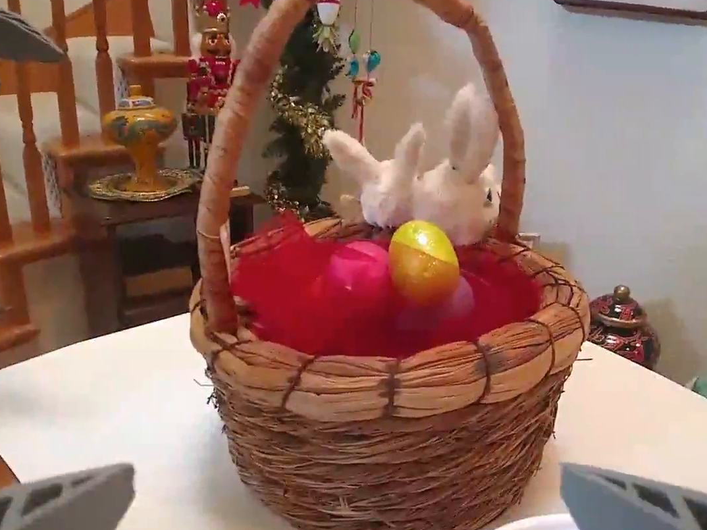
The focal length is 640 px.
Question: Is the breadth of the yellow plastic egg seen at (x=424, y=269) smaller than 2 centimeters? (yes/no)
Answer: No

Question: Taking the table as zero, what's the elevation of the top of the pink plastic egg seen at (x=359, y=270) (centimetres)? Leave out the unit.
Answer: 14.8

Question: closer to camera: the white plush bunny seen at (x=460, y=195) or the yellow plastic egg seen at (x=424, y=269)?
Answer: yellow plastic egg

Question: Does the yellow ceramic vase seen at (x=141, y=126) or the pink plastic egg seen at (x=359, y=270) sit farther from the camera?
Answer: yellow ceramic vase

